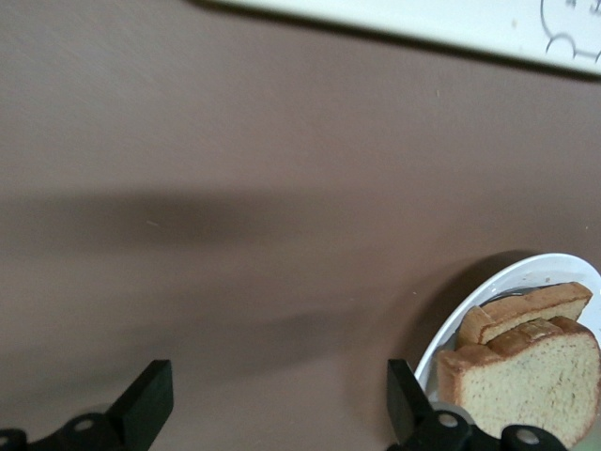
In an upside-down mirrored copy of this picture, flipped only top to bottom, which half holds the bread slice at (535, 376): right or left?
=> right
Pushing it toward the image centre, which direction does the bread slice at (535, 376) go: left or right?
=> left
